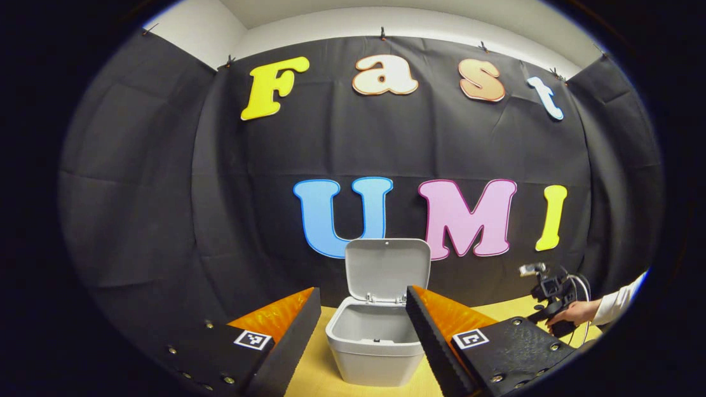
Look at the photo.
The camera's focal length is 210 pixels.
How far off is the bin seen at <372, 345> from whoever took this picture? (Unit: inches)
10.7 inches
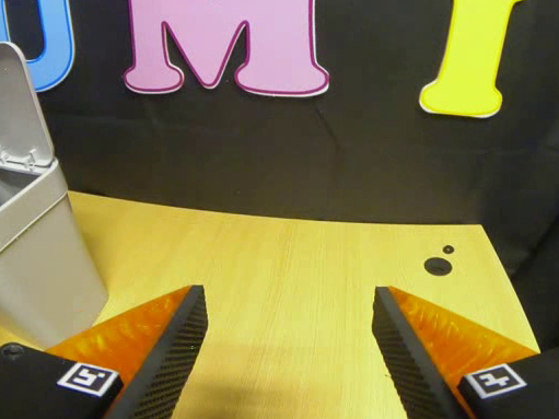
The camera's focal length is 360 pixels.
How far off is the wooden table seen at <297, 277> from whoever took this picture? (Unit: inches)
19.8 inches
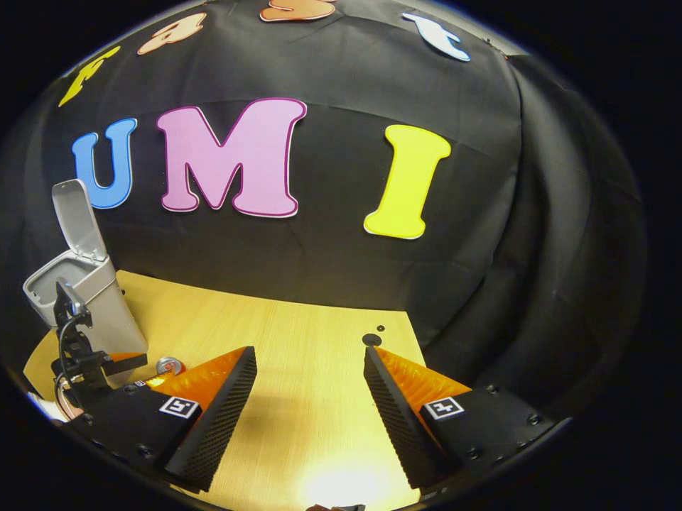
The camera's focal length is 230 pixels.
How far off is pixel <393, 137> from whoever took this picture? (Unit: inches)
13.5 inches
